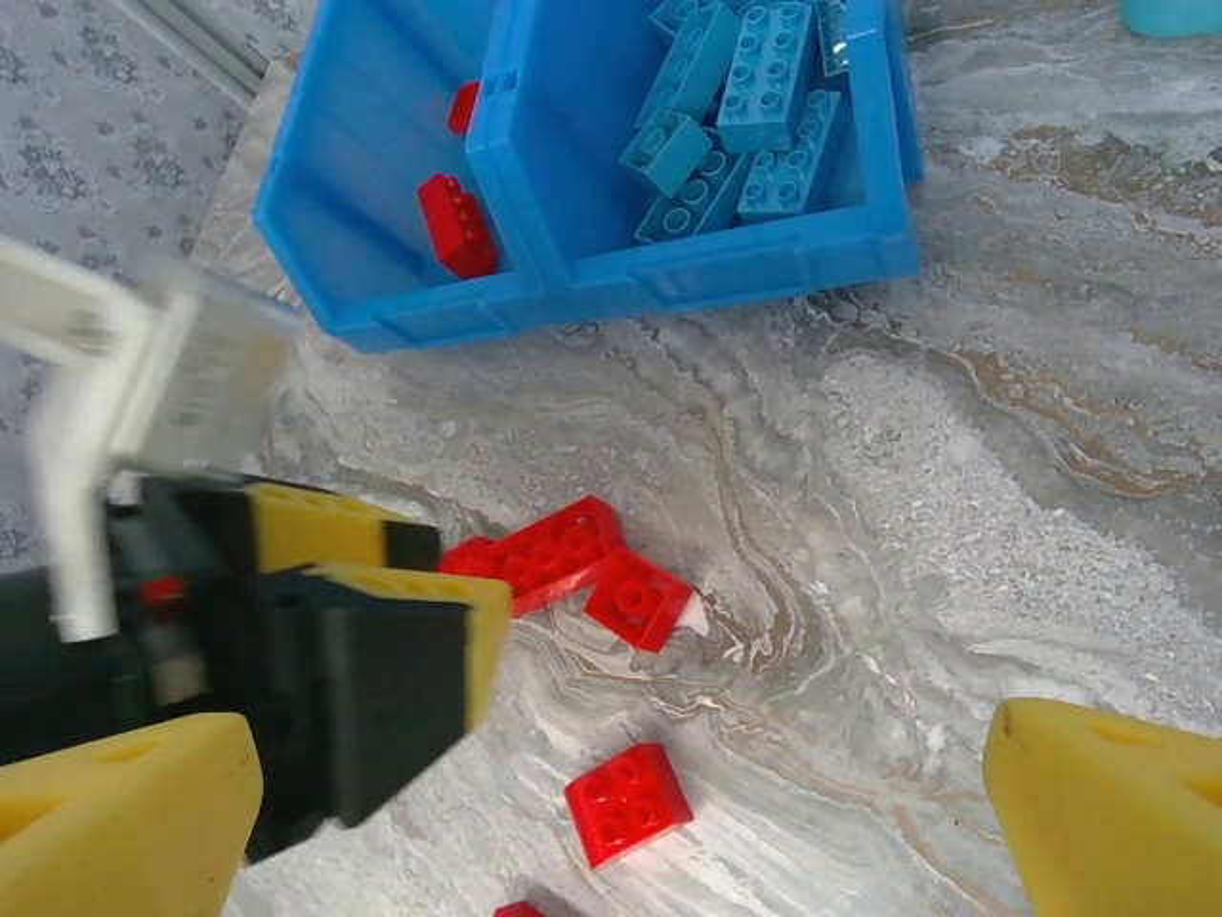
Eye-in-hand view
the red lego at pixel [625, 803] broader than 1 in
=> yes
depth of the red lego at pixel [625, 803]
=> 28.3 cm
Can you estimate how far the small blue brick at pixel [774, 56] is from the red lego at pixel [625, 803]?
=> 32.0 cm
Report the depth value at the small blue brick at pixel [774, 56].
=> 32.9 cm
